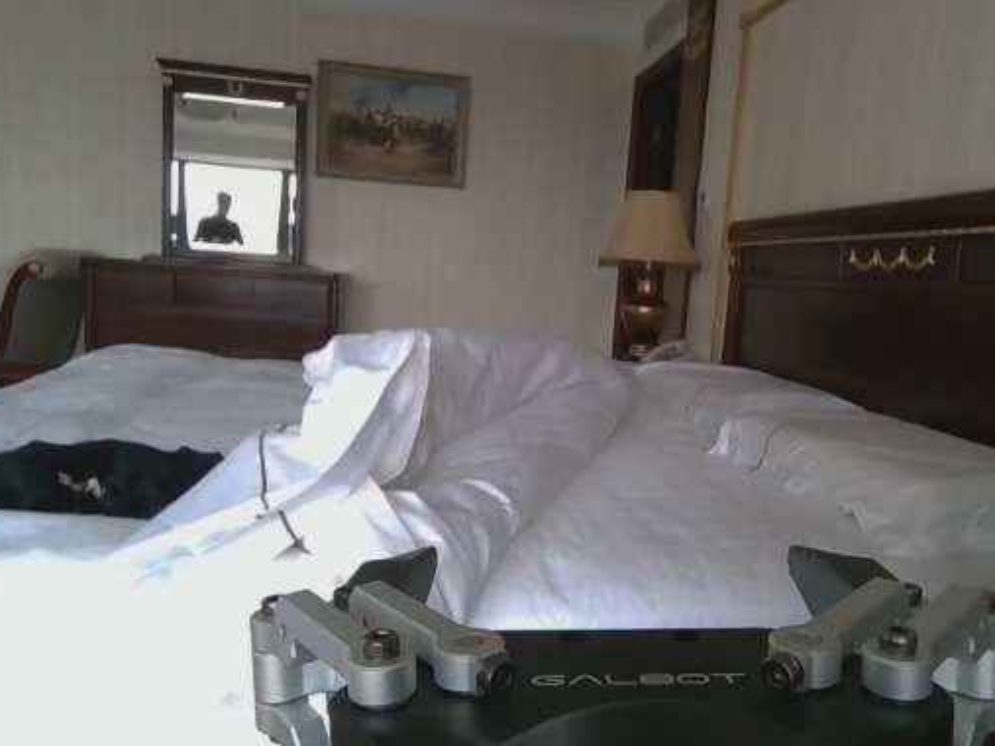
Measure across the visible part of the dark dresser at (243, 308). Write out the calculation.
Real span ≈ 114.5 cm
Opposite edges: (85, 302), (338, 313)
Span in the image = √((338 − 85)² + (313 − 302)²) = 253 px
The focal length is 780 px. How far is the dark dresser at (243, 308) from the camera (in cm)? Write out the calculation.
Distance from the camera = focal length × real span / span in the image = 780 × 114.5 / 253 = 353.0 cm
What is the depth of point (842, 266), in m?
2.170
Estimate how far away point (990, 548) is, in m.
1.167
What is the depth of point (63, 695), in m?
0.747
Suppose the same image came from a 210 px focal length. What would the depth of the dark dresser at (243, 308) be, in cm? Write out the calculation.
Distance from the camera = focal length × real span / span in the image = 210 × 114.5 / 253 = 95.0 cm
